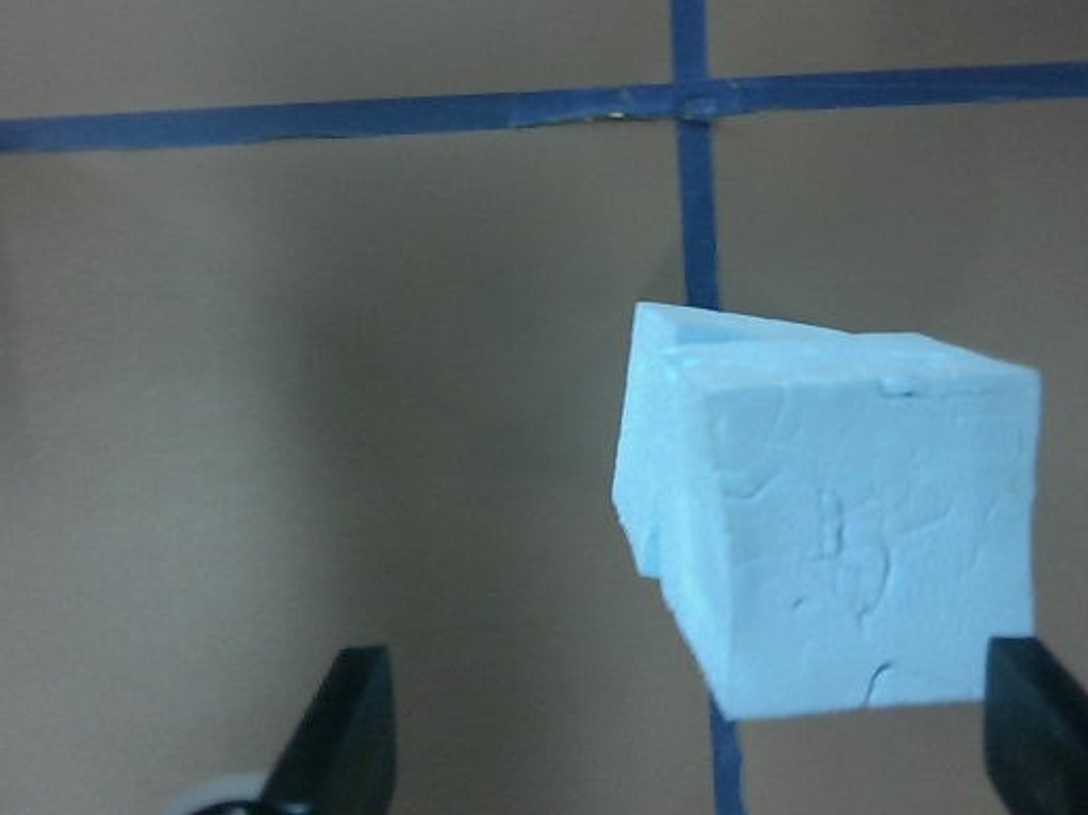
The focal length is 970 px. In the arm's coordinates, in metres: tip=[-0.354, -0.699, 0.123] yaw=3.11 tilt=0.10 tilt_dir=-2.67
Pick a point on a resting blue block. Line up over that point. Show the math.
Resting blue block: at (826, 488)
Spot straight below the gripper: (617, 493)
Gap right in the image ≈ 0.027 m
Gap up in the image ≈ 0.026 m
Image right, in the arm's axes = (cos(yaw), sin(yaw)) = (cos(3.11), sin(3.11)) = (-1.000, 0.032)
Image up, in the arm's axes = (-sin(yaw), cos(yaw)) = (-0.032, -1.000)
Move = gap right × image right + gap up × image up = 0.027 × (-1.000, 0.032) + 0.026 × (-0.032, -1.000) = (-0.028, -0.025) m
Goal = tip + move = (-0.354, -0.699) + (-0.028, -0.025) = (-0.382, -0.724) m
Length of the move = √((-0.028)² + (-0.025)²) = 0.038 m
Lined up to begin with (within 0.02 m)? 0.038 ≥ 0.02, so no
